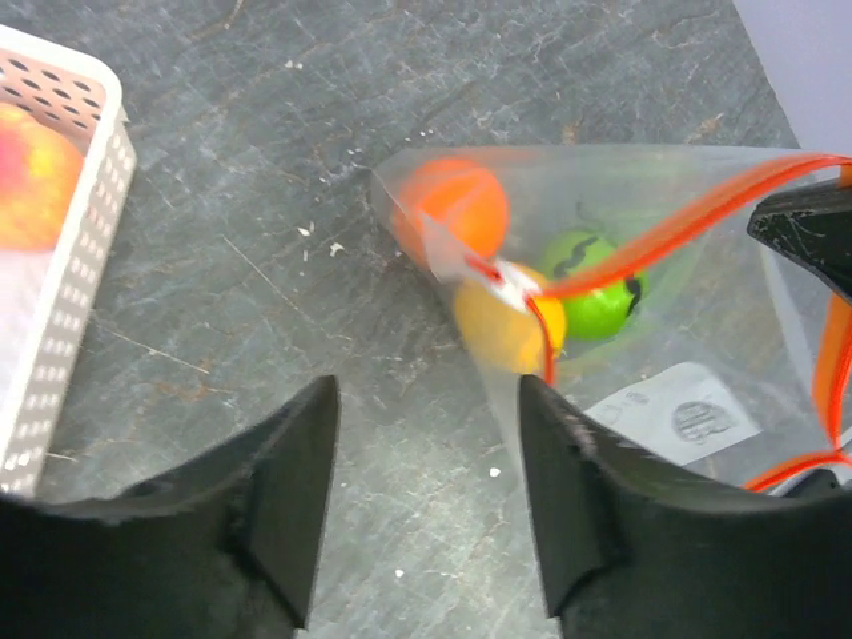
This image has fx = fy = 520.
the white basket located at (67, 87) side relative to gripper (left/right) = Left.
tool tip to the white basket along axis = 194mm.
